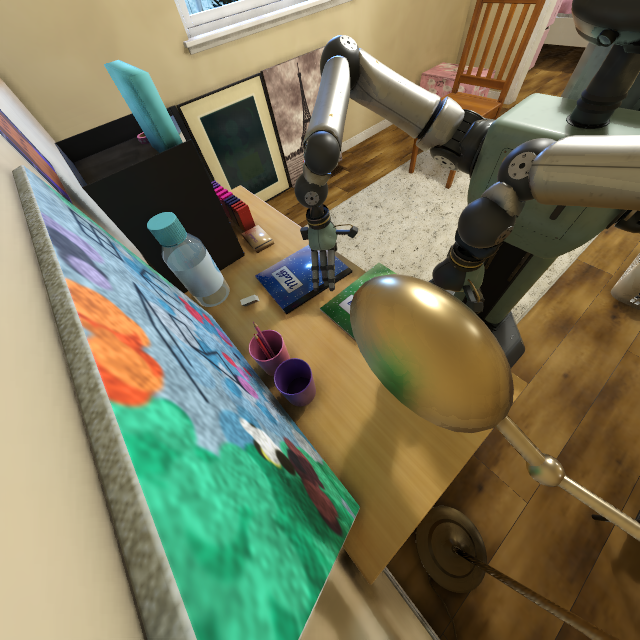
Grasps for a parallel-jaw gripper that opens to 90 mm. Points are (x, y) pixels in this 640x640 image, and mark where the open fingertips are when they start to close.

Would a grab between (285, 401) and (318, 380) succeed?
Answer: Yes

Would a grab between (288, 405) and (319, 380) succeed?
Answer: Yes

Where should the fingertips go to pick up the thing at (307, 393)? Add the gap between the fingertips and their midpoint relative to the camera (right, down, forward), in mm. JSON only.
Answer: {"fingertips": [[287, 406], [320, 380]], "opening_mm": 85, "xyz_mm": [-33, 153, 545]}

